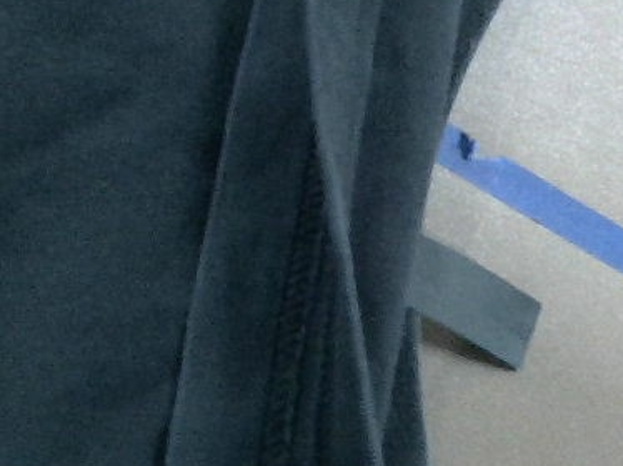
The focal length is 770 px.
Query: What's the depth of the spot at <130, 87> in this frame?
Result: 152 millimetres
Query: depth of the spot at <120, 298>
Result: 145 millimetres
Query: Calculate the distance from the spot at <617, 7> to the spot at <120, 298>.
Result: 137 millimetres
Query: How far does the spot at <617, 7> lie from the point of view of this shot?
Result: 187 millimetres
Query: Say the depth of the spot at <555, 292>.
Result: 172 millimetres
